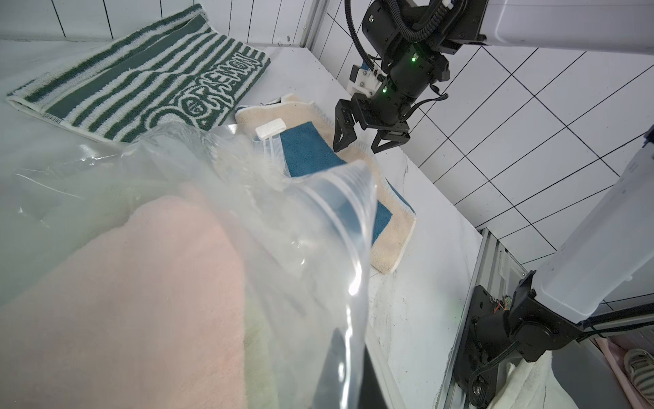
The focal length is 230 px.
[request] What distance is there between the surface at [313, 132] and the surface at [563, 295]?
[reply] Around 0.434 metres.
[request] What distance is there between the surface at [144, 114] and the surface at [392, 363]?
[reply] Around 0.450 metres.
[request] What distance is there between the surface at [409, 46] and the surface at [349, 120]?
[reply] Around 0.121 metres.
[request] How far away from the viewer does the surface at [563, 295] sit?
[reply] Around 0.273 metres.
